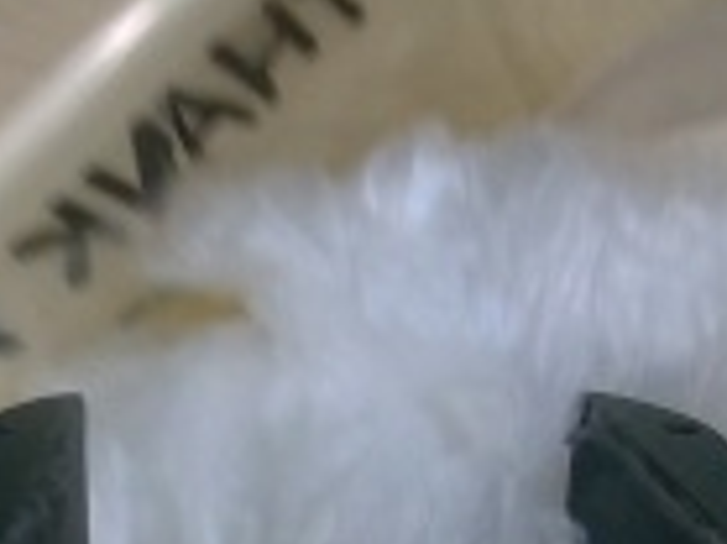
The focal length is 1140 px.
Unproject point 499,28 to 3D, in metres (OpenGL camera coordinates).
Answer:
(0.020, 0.037, -0.184)

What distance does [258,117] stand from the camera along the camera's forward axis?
0.567ft

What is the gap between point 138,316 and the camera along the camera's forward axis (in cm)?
17.0

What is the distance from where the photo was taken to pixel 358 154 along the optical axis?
18.9 cm

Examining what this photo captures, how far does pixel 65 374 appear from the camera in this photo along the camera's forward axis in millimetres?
165

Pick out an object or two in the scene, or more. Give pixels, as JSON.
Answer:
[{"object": "bag", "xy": [473, 295]}]

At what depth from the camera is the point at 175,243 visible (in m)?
0.167

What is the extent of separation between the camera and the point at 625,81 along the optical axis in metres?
0.162

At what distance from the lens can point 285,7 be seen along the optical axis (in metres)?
0.168

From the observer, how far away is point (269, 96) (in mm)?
173
